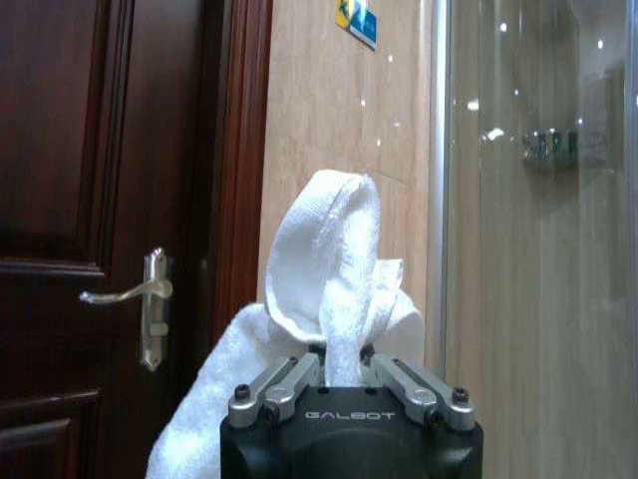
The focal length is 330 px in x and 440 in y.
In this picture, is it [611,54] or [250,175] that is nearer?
[250,175]

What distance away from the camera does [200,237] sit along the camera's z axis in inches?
21.26

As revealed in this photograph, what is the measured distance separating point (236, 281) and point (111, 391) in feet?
0.774

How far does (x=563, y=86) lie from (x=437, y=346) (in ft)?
1.695

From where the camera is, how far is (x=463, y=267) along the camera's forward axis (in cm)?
82.3

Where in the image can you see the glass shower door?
(538, 200)

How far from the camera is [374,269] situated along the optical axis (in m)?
0.188

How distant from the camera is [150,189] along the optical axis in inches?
21.64

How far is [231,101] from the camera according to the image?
523mm

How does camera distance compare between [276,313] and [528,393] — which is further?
[528,393]

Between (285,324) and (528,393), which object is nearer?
(285,324)

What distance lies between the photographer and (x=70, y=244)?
48.7 centimetres

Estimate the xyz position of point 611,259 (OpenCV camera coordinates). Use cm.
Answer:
(53.2, 2.0, 59.5)

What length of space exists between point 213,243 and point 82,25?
325 mm

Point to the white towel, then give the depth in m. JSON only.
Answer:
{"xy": [329, 289], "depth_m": 0.176}

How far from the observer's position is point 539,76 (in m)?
0.728

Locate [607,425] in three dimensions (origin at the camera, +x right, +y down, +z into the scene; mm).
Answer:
(510, 241, 580)

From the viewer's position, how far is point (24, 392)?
453 millimetres

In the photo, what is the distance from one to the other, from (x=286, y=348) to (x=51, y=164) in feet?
1.628
